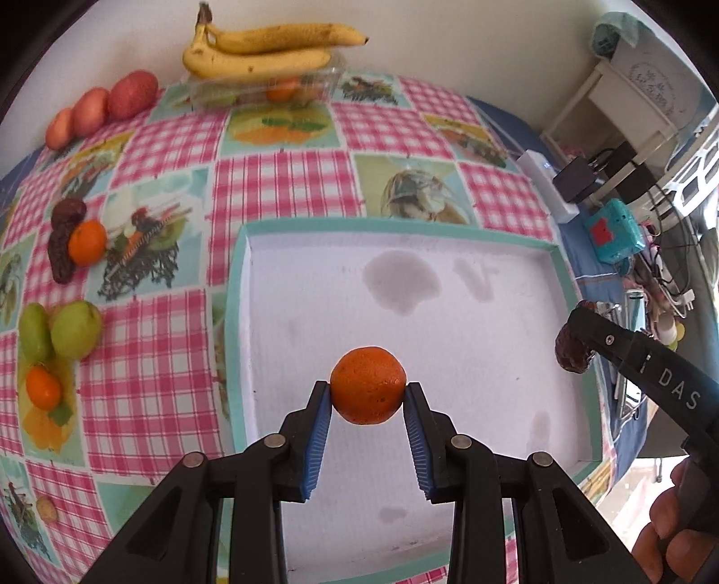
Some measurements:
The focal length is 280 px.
- the spot at pixel (275, 325) depth (from camera) (inches): 6.6
- viewer distance to the spot at pixel (290, 89) (inches): 8.7
- deeper object, the spot at pixel (196, 260) vs the spot at pixel (483, 154): spot at pixel (483, 154)
- camera depth of the spot at pixel (200, 276) (inches): 6.6
